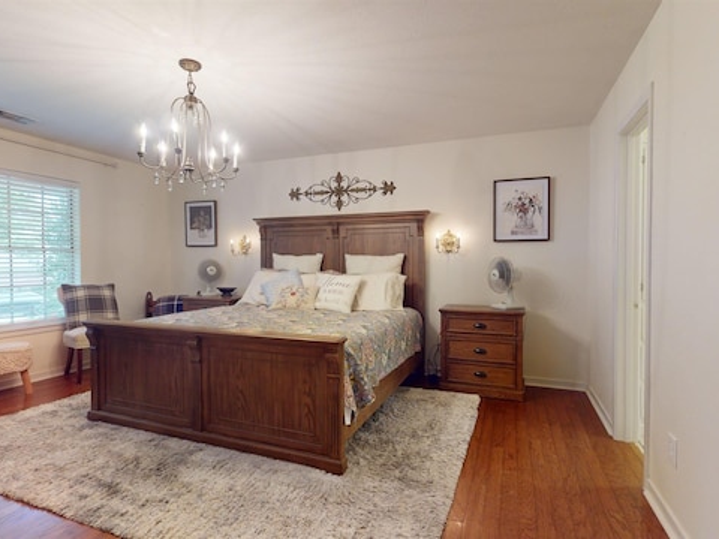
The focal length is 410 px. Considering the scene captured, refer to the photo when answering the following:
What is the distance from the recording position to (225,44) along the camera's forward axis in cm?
225

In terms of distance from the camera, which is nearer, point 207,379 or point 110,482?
point 110,482

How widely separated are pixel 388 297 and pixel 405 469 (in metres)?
1.76

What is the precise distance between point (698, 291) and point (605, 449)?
4.80ft

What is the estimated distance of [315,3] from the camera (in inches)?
75.2

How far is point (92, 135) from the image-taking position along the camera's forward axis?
388 cm

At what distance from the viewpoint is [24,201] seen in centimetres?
397

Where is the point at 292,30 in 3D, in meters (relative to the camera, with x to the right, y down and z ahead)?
(-0.35, -1.25, 2.12)

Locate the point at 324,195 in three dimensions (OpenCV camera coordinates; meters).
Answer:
(-0.42, -0.86, 4.72)

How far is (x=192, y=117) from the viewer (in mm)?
3369

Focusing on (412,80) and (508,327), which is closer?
(412,80)

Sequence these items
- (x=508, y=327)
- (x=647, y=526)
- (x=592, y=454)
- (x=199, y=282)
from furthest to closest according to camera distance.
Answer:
(x=199, y=282)
(x=508, y=327)
(x=592, y=454)
(x=647, y=526)

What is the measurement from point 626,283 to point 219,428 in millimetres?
2798

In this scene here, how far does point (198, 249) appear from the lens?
541 centimetres

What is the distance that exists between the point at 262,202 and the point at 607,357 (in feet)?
12.9

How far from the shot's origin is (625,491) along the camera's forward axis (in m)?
2.11

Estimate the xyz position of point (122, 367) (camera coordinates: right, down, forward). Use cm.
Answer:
(-169, 70, 284)

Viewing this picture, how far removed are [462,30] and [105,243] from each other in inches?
173

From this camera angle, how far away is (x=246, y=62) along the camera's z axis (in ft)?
8.06

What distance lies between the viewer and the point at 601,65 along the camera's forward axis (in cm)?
257

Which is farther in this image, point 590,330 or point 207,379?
point 590,330

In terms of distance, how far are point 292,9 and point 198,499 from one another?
2.43 metres

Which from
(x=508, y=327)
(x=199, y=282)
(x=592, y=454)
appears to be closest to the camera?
(x=592, y=454)
